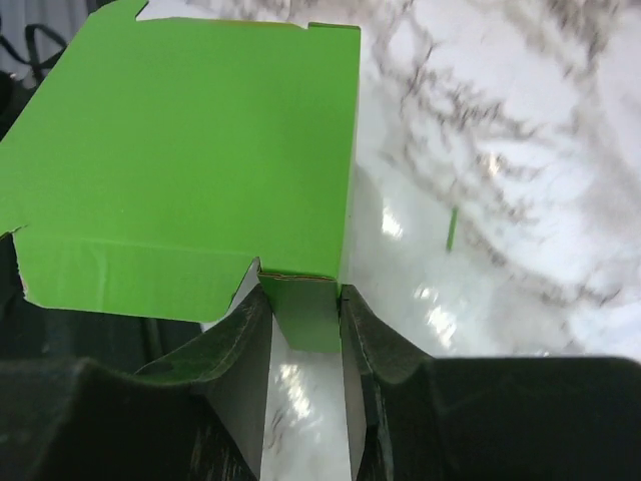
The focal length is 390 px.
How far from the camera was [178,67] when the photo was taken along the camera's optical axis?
0.506 ft

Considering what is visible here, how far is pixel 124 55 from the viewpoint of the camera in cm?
15.8

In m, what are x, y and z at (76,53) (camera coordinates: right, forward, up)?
(-0.100, 0.158, 0.077)

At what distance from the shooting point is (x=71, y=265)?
116 millimetres

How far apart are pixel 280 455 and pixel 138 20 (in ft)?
0.710

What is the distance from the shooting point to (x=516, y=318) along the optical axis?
0.660 feet

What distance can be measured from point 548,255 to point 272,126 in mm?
162

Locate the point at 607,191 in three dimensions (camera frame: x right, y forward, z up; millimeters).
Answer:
(157, 215, 28)

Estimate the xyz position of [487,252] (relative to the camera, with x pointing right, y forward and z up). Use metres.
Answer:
(0.091, 0.216, -0.005)

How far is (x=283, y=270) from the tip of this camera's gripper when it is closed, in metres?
0.038

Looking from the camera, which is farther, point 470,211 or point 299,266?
point 470,211

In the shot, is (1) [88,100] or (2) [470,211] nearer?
(1) [88,100]

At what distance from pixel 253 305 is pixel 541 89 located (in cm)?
23.4

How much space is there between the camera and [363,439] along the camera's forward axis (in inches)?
2.58

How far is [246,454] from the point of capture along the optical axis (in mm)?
90

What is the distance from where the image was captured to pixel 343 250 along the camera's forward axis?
11.9 centimetres

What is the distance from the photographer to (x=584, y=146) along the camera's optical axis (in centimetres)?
22.7

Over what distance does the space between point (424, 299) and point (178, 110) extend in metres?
0.151

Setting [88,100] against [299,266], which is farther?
[88,100]

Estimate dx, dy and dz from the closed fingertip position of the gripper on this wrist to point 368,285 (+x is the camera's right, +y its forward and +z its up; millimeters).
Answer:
(31, 74, -4)

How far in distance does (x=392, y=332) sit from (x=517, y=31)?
26.4 centimetres

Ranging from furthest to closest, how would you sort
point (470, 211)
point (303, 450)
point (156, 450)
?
point (470, 211) → point (303, 450) → point (156, 450)

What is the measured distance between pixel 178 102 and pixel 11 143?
5.9 centimetres

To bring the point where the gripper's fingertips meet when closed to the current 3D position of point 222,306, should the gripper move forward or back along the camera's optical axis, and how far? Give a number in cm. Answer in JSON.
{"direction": "back", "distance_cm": 3.6}

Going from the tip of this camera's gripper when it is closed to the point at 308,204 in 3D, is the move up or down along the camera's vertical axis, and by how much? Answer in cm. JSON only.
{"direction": "up", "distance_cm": 3.1}

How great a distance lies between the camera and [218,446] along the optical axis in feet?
0.220

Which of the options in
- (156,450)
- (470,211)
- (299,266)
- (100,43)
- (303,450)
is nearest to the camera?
(156,450)
